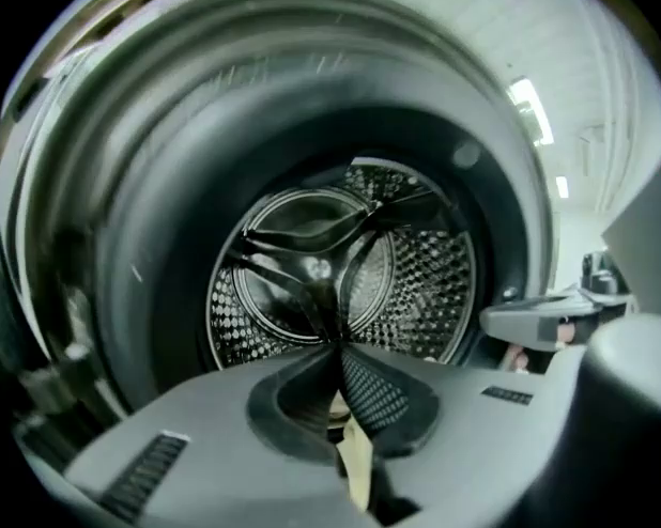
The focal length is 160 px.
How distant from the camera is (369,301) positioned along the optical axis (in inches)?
22.48

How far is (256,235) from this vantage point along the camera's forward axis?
0.47 metres

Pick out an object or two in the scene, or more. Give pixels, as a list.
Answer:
- cloth (355, 470)
- empty steel drum (334, 257)

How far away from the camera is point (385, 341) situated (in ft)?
1.58

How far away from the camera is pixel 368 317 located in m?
0.56

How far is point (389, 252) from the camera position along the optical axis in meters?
0.56

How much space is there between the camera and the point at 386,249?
56.6 centimetres

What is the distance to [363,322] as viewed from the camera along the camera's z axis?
570 millimetres
